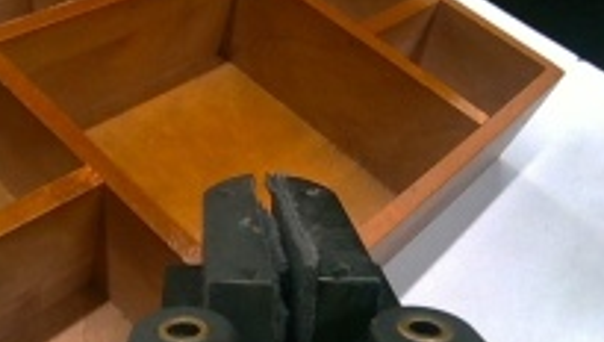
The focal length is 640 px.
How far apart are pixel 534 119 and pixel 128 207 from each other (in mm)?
249

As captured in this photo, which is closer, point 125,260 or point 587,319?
point 125,260

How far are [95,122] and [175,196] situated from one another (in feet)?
0.152

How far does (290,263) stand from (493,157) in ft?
0.740

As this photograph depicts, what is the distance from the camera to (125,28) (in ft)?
0.781

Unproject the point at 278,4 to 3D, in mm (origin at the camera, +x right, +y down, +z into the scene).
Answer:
(-11, -68, 272)

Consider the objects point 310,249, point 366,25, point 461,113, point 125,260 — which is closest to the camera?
point 310,249

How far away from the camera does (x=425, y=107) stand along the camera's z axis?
0.827 feet

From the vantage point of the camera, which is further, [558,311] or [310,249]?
[558,311]

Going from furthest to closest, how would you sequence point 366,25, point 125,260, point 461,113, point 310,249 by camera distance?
point 366,25
point 461,113
point 125,260
point 310,249

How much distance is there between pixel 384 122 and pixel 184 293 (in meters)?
0.186

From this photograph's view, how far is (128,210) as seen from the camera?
0.542 feet

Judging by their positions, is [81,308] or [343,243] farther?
[81,308]

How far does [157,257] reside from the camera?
16.6 cm

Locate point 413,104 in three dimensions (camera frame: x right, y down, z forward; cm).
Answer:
(4.1, -2.4, 25.4)

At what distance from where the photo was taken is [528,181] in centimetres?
31.4

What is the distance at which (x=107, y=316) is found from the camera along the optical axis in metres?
0.192

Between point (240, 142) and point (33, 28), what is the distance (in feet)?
0.317

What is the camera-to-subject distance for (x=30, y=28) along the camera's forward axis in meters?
0.202

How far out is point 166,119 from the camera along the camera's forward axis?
26.4cm

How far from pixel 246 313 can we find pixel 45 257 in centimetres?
10.9

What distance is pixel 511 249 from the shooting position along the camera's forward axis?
0.277 m

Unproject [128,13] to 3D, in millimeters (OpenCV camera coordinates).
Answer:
(-65, -58, 235)
